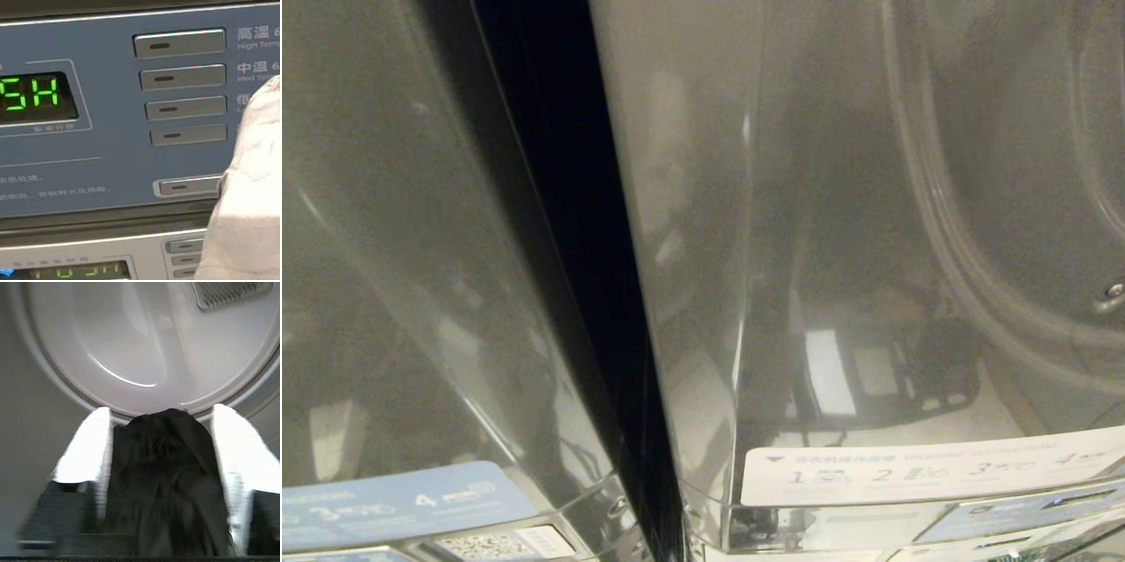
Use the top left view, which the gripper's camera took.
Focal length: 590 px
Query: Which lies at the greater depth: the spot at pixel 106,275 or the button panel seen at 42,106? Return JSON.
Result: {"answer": "spot at pixel 106,275"}
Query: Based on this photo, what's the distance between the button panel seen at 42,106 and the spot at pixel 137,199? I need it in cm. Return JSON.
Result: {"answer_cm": 6.8}
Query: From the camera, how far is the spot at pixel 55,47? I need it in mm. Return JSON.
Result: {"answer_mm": 184}
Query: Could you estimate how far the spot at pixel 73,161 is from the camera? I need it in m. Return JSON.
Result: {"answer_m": 0.231}
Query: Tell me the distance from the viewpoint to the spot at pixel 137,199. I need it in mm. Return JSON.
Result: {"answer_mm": 254}
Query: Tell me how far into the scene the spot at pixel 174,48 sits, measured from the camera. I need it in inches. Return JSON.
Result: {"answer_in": 7.3}
